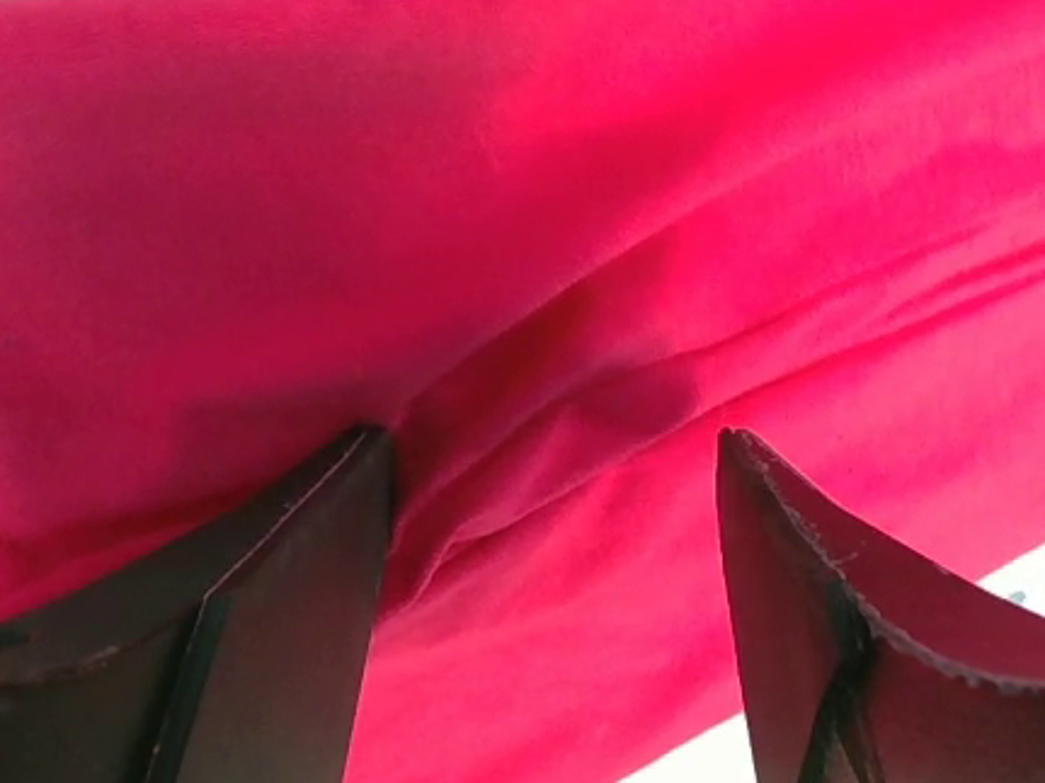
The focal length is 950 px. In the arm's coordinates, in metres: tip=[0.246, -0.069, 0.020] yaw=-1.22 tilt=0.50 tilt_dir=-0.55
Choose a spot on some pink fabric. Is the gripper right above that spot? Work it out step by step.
Pink fabric: at (869, 95)
Where the gripper would land: (550, 442)
Gap right in the image ≈ 0.052 m
Gap up in the image ≈ 0.050 m
Image right, in the arm's axes = (cos(yaw), sin(yaw)) = (cos(-1.22), sin(-1.22)) = (0.344, -0.939)
Image up, in the arm's axes = (-sin(yaw), cos(yaw)) = (0.939, 0.344)
Move = gap right × image right + gap up × image up = 0.052 × (0.344, -0.939) + 0.050 × (0.939, 0.344) = (0.065, -0.032) m
Goal = tip + move = (0.246, -0.069) + (0.065, -0.032) = (0.311, -0.101) m
Length of the move = √(0.065² + (-0.032)²) = 0.072 m
Lined up (within 0.02 m)? 0.072 ≥ 0.02, so no
